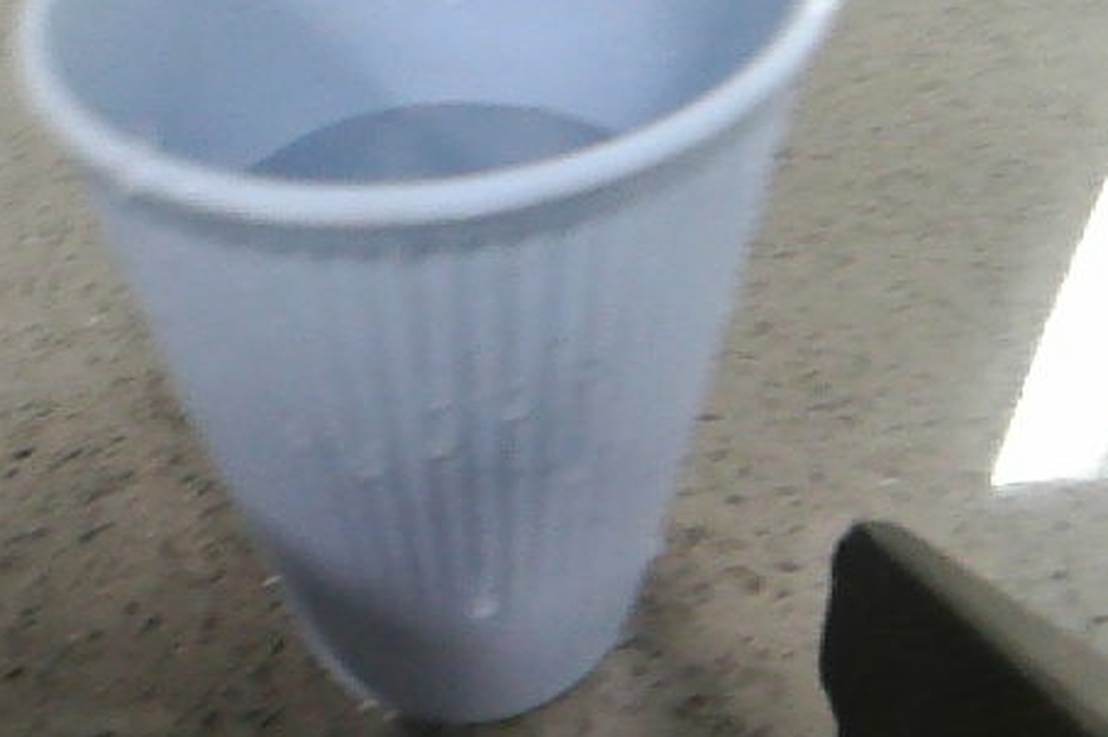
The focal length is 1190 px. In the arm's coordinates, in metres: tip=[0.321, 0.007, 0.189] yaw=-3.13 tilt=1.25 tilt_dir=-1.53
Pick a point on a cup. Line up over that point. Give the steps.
Cup: at (438, 340)
Going straight down, the gripper lands: below the image
Offset right in the image ≈ 0.005 m
Offset up in the image ≈ 0.010 m
Image right, in the arm's axes = (cos(yaw), sin(yaw)) = (cos(-3.13), sin(-3.13)) = (-1.000, -0.012)
Image up, in the arm's axes = (-sin(yaw), cos(yaw)) = (0.012, -1.000)
Move = offset right · image right + offset up · image up = 0.005 · (-1.000, -0.012) + 0.010 · (0.012, -1.000) = (-0.005, -0.010) m
New position = tip + move = (0.321, 0.007) + (-0.005, -0.010) = (0.316, -0.003) m
Distance to move = √((-0.005)² + (-0.010)²) = 0.011 m
Lined up to begin with (within 0.02 m)? 0.011 < 0.02, so yes
